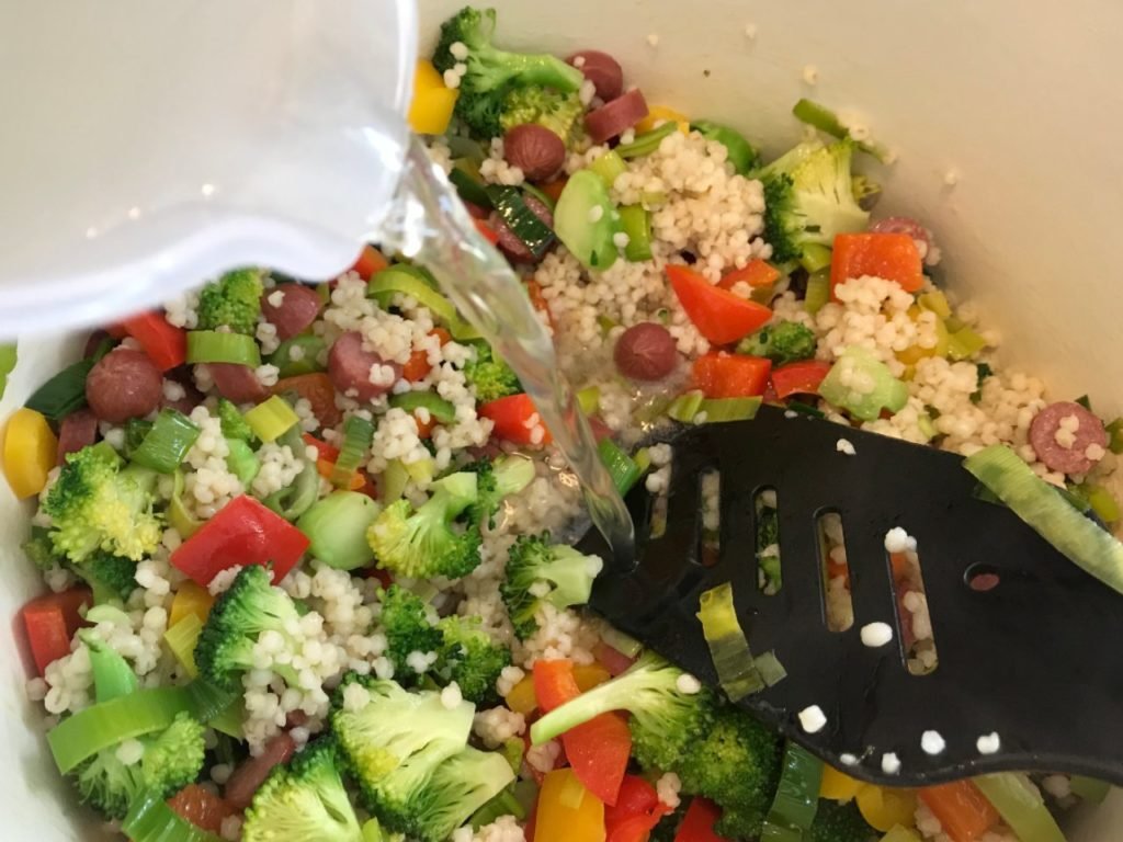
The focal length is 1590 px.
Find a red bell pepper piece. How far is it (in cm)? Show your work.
Pixel: (588, 738)
Edge pixels: (544, 660), (619, 793)
Size in pixels = sqrt((619 - 544)^2 + (793 - 660)^2) = 153 px
Actual size ≈ 3.8 cm
Distance from the camera = focal length * actual size / size in pixels = 1590 * 3.8 / 153 = 39.5 cm
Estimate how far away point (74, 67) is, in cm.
29.0
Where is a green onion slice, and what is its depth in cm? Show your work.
Pixel: (114, 723)
Edge pixels: (50, 750), (188, 694)
Size in pixels = sqrt((188 - 50)^2 + (750 - 694)^2) = 149 px
Actual size ≈ 3.4 cm
Distance from the camera = focal length * actual size / size in pixels = 1590 * 3.4 / 149 = 36.3 cm
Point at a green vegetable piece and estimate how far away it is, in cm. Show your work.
Pixel: (496, 74)
Edge pixels: (438, 38), (578, 112)
Size in pixels = sqrt((578 - 438)^2 + (112 - 38)^2) = 158 px
Actual size ≈ 4.4 cm
Distance from the camera = focal length * actual size / size in pixels = 1590 * 4.4 / 158 = 44.3 cm
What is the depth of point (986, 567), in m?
0.38
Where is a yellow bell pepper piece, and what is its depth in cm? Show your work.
Pixel: (430, 101)
Edge pixels: (428, 60), (432, 134)
Size in pixels = sqrt((432 - 428)^2 + (134 - 60)^2) = 74 px
Actual size ≈ 2.0 cm
Distance from the camera = focal length * actual size / size in pixels = 1590 * 2.0 / 74 = 43.0 cm
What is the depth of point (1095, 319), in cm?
41.0
